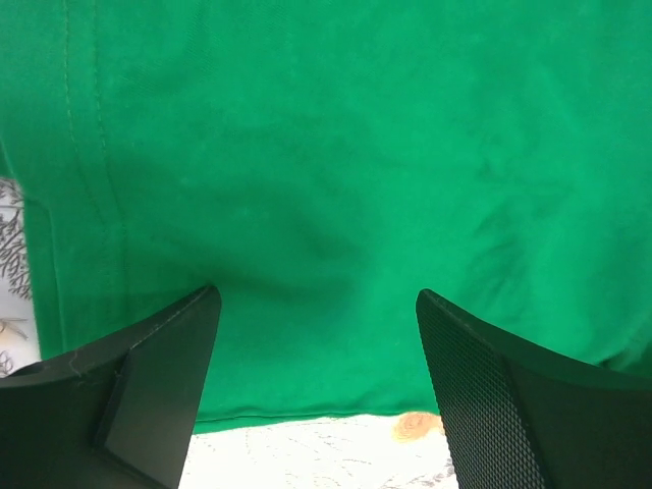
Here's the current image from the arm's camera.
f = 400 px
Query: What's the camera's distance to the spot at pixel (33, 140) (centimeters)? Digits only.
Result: 10.8
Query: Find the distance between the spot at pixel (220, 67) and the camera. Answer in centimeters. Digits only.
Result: 11.6
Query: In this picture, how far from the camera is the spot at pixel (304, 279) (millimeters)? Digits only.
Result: 164
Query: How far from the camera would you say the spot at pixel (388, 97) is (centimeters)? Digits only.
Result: 13.9
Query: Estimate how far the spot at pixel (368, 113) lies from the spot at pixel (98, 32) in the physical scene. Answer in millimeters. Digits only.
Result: 83
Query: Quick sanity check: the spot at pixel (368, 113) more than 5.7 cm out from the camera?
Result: yes
